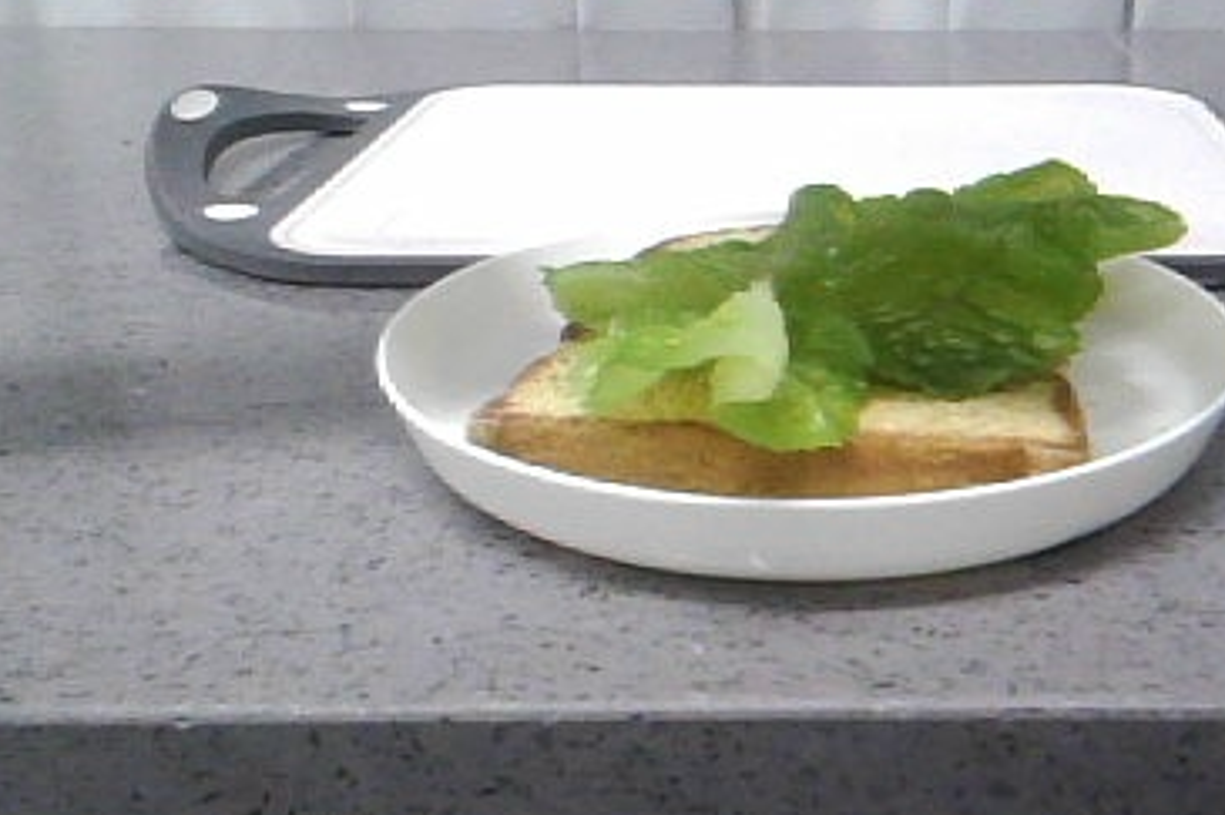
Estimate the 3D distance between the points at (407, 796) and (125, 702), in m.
0.05
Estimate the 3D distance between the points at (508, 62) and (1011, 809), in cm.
67.3
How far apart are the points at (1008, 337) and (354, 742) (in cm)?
15.0
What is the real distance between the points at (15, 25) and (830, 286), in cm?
69.3
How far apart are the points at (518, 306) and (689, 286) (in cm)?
8.7
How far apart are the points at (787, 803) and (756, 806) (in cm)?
0.5
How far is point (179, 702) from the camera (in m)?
0.26
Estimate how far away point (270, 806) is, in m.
0.26
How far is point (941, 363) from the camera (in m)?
0.33
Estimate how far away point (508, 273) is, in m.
0.40
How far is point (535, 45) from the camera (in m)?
0.85
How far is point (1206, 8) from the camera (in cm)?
84.0
